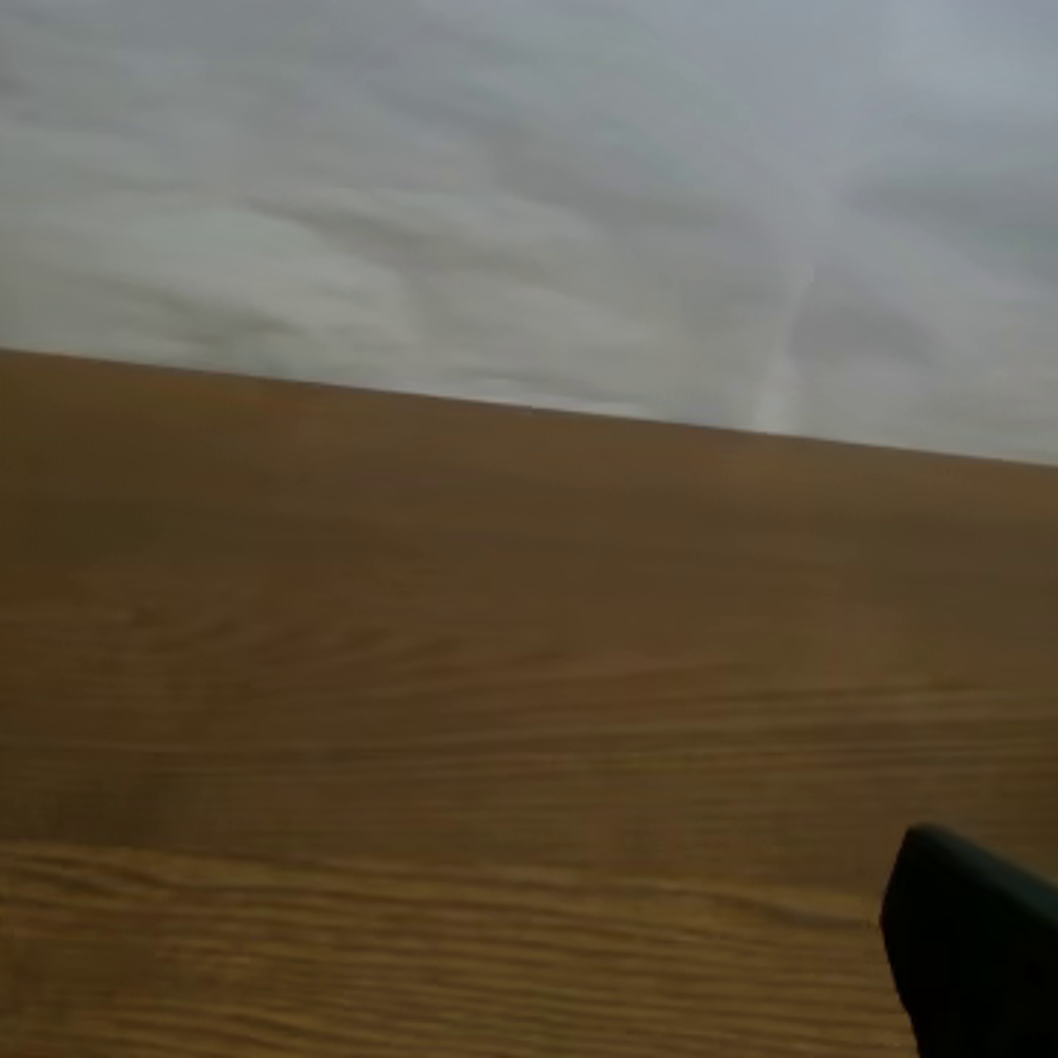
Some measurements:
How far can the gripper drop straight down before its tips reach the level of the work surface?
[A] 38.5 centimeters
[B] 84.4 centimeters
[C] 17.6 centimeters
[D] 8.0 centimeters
[C] 17.6 centimeters
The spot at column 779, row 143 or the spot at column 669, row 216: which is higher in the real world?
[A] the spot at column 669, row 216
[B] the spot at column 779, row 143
[B] the spot at column 779, row 143
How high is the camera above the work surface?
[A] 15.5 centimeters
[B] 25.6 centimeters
[B] 25.6 centimeters
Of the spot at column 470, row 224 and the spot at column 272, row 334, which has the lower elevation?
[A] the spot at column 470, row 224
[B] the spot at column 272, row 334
[B] the spot at column 272, row 334
